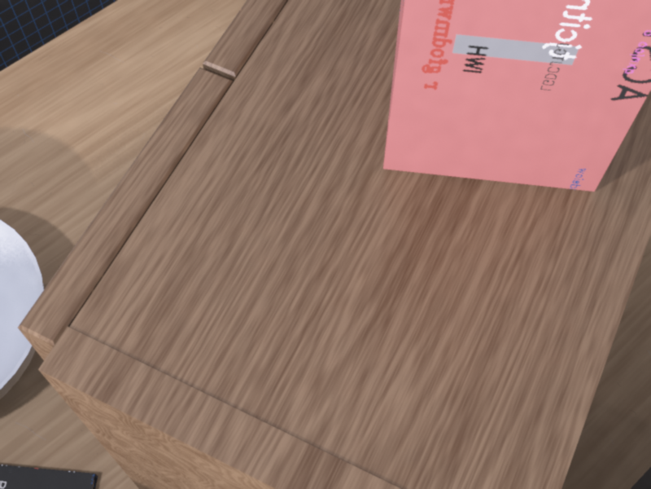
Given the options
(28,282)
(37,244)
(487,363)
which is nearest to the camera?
(487,363)

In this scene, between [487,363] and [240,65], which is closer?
[487,363]

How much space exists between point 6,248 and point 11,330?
0.231ft

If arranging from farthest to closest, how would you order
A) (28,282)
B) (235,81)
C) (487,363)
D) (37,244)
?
(37,244) → (28,282) → (235,81) → (487,363)

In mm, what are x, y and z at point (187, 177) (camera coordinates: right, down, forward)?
(-47, -23, 297)

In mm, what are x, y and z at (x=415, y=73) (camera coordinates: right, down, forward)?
(26, -50, 252)

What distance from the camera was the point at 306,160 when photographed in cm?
30.1

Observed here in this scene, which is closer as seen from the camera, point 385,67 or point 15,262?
point 385,67

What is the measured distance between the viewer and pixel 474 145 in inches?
11.02

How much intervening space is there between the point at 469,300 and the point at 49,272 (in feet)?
1.918

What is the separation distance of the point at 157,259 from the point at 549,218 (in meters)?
0.132

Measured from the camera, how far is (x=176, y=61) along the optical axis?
0.894 meters

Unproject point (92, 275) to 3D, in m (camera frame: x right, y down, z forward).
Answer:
(-0.075, 0.010, 0.279)

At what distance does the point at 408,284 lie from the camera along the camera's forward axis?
279 mm

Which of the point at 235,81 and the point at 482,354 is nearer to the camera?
the point at 482,354

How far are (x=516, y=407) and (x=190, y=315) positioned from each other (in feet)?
0.344

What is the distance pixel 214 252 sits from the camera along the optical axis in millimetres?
284

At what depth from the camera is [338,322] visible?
27.3 cm

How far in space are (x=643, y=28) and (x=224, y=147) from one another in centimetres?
14.4

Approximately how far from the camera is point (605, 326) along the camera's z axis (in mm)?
273

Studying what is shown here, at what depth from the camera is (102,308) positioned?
274mm

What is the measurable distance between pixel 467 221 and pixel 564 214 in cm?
3.3

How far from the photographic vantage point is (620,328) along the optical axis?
761mm
